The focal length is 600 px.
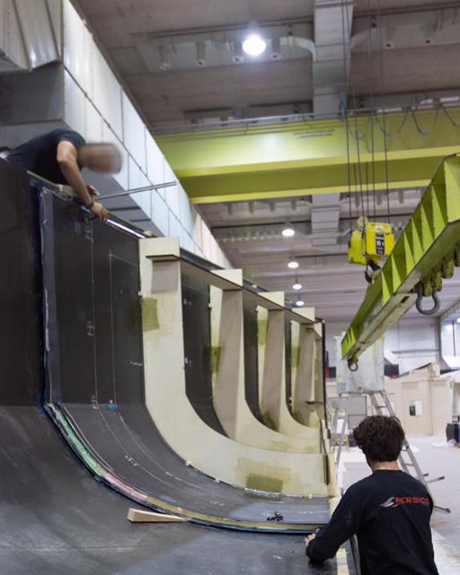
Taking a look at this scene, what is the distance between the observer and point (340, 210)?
11185 millimetres

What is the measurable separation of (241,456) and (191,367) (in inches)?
47.7

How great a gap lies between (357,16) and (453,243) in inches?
176

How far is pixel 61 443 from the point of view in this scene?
275 centimetres

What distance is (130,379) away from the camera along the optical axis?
3729mm

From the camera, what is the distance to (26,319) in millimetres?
2836

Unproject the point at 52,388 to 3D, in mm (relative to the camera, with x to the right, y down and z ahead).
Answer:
(-858, 494, 2919)

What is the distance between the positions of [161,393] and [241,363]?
145cm

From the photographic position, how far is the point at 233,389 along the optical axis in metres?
5.12

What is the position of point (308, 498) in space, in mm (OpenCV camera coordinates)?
(476, 1281, 3526)

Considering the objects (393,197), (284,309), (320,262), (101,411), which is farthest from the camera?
(320,262)

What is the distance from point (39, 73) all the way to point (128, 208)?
5.60ft

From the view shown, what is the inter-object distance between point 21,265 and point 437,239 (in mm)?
1914

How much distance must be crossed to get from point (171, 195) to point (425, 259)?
479 cm

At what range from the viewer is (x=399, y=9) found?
6.22m

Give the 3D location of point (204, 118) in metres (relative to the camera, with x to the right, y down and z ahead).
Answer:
(-0.34, -2.27, 8.25)

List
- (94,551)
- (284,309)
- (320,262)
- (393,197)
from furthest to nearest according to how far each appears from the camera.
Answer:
(320,262) → (393,197) → (284,309) → (94,551)

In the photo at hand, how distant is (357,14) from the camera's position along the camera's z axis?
6307mm

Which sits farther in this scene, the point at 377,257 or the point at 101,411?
the point at 377,257

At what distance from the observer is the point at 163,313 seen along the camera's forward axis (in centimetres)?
399

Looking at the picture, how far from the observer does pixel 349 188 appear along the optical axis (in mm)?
8083

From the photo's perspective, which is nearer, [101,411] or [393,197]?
[101,411]

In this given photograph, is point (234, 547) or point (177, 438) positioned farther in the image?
point (177, 438)
